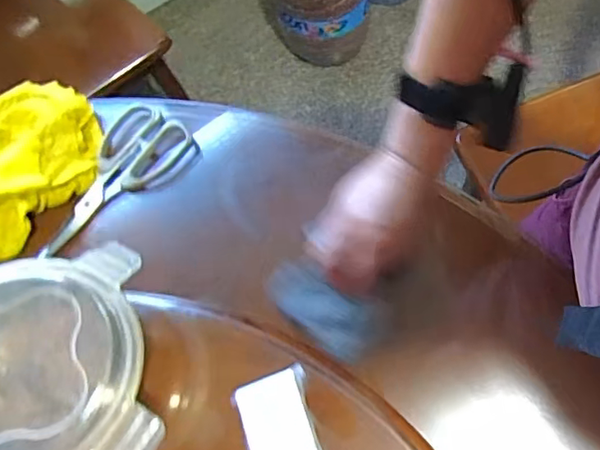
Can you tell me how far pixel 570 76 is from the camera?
1343 mm

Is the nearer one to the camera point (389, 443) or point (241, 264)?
point (389, 443)

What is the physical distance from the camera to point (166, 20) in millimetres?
1601

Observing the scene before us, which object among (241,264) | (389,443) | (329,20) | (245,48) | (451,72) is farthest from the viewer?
(245,48)

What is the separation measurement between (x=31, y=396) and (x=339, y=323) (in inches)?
9.00

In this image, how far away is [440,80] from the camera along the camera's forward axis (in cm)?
37.1

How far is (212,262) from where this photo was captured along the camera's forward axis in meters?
0.512

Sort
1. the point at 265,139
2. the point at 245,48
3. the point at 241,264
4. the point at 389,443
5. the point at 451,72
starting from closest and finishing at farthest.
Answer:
the point at 451,72, the point at 389,443, the point at 241,264, the point at 265,139, the point at 245,48

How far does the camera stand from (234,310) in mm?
493

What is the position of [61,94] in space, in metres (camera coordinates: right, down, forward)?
(-0.235, -0.139, 0.592)

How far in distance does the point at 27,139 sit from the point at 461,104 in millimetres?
417

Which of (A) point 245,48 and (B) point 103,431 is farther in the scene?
(A) point 245,48

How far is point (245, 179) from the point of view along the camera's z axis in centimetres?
54.2

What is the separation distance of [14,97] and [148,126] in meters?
0.138

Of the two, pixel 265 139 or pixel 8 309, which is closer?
pixel 8 309

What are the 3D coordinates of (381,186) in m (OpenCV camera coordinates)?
(0.070, -0.033, 0.425)

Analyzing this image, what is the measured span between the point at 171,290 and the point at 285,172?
150 millimetres

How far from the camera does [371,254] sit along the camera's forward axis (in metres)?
0.432

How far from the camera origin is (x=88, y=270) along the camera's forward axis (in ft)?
1.344

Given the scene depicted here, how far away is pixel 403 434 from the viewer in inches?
16.25

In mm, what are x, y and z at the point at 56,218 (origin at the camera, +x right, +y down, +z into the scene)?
(-220, -10, 557)

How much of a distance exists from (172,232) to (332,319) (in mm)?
172

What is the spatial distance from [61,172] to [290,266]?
23.1 centimetres
